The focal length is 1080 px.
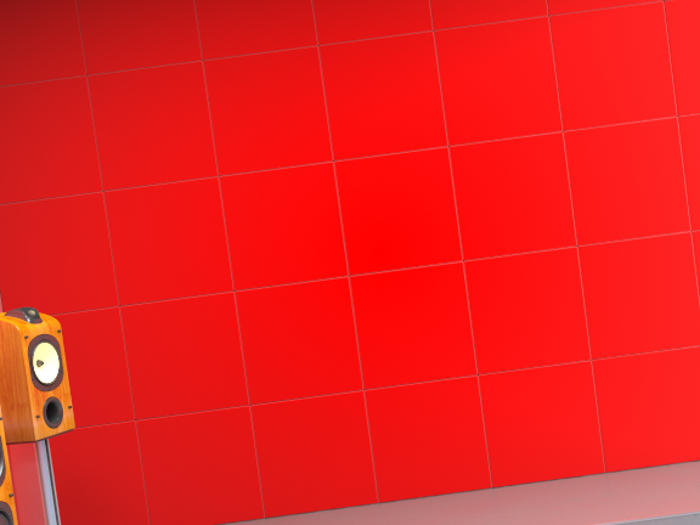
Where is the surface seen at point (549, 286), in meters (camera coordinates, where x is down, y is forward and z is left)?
(0.10, 4.65, -0.87)

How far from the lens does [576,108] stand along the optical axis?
15.2 feet

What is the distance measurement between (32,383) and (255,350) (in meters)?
1.42

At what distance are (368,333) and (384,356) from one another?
0.12 meters

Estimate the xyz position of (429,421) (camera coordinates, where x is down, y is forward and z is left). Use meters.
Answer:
(0.69, 4.66, -0.35)

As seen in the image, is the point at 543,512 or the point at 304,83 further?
the point at 304,83

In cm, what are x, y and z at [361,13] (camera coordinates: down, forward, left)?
(-106, 466, -5)

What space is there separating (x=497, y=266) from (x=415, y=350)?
511mm

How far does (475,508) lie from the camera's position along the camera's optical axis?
4.34 metres

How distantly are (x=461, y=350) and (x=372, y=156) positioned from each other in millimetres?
925

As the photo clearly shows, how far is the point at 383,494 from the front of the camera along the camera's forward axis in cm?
467

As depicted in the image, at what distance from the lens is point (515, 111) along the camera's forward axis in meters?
4.64

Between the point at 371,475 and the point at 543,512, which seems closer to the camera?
the point at 543,512

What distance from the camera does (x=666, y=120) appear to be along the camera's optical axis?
15.2 ft

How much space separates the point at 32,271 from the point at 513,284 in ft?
6.82

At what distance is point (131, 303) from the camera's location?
4697 millimetres

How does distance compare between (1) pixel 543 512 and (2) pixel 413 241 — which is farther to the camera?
(2) pixel 413 241

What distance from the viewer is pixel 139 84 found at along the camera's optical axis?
4.69m

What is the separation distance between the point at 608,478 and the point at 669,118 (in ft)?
5.16

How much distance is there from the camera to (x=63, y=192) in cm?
470

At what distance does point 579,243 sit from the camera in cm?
464
